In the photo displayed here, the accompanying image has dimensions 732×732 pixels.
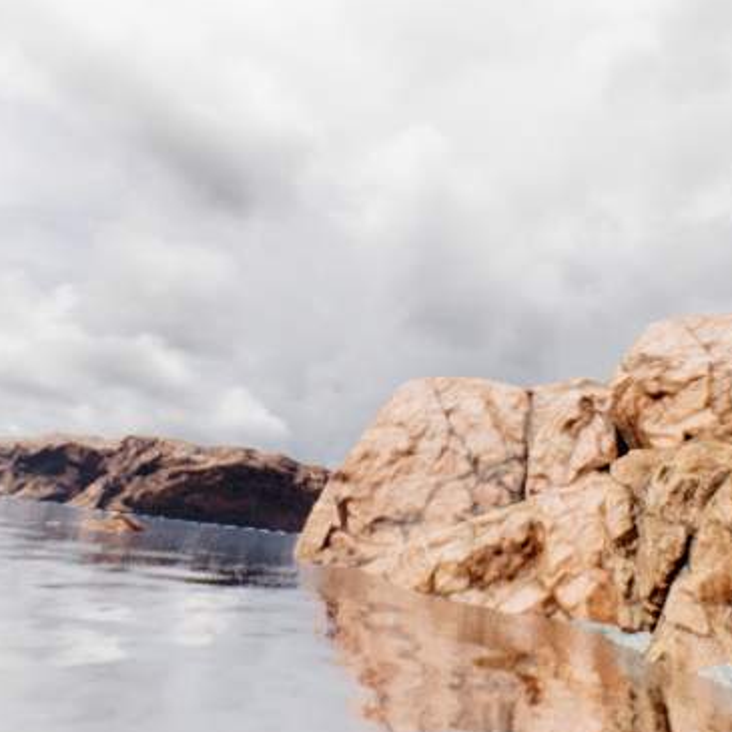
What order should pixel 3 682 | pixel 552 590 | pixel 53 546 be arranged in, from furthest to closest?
pixel 53 546, pixel 552 590, pixel 3 682

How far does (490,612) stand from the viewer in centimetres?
5454

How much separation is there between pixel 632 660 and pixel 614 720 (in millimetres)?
15415

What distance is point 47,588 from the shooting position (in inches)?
1661

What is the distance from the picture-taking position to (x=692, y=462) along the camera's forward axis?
4933 centimetres

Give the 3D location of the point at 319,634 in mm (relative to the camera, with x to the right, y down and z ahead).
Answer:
(-2302, 14432, 37790)

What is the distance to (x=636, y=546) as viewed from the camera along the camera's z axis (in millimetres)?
49187

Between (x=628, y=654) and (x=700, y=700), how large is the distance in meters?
10.7

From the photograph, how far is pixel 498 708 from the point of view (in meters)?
27.2

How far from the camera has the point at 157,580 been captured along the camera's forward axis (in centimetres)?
5077

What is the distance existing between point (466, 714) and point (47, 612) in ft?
71.9

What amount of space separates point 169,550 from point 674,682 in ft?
174

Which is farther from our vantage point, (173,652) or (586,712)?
(173,652)

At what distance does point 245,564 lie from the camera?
68778 millimetres

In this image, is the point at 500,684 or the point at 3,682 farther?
the point at 500,684

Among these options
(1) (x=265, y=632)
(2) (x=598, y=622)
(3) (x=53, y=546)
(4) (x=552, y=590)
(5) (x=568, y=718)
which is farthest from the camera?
(3) (x=53, y=546)

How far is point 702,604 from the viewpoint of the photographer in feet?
137

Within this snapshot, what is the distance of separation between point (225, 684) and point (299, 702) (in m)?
3.13

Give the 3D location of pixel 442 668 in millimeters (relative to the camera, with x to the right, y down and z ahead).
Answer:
(3853, 14276, 32870)

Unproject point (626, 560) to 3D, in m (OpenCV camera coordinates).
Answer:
(19.82, 14.35, 49.35)

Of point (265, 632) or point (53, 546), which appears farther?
point (53, 546)

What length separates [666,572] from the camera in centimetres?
4562

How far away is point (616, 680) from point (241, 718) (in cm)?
2113
